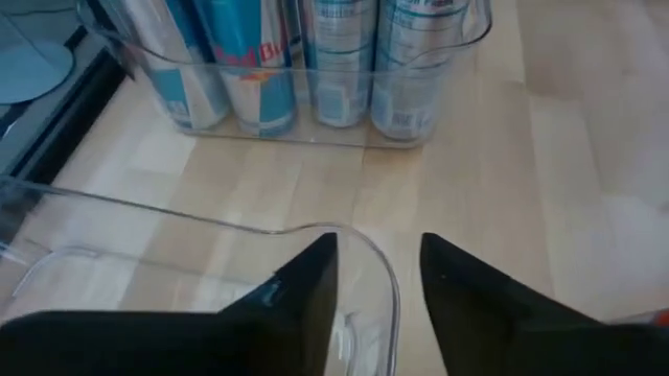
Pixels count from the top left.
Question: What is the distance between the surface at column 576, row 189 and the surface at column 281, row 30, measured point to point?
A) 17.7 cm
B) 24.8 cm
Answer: B

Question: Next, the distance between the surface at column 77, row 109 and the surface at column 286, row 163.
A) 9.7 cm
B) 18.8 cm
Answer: B

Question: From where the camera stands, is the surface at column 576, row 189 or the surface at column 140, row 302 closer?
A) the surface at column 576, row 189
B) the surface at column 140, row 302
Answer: B

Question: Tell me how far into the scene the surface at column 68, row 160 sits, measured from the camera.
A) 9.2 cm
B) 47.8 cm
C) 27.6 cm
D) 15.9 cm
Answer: C

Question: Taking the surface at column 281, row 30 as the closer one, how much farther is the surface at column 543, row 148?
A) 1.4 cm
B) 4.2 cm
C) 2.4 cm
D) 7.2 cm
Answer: D

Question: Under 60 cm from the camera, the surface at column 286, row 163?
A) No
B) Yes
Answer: B

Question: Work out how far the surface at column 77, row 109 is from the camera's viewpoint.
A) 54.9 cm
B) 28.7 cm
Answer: B

